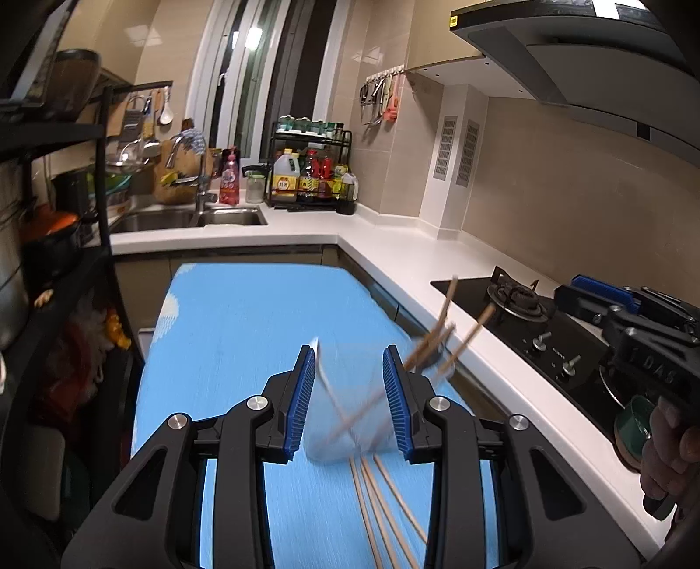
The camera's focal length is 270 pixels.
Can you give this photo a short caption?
A gripper reaches toward a clear container and thin wooden sticks in a home kitchen.
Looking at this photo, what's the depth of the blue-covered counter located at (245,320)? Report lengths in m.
0.508m.
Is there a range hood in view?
Yes, there is a range hood at the upper right.
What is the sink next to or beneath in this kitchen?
The sink is set into the white counter beneath the window.
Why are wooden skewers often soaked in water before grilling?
To keep them from burning
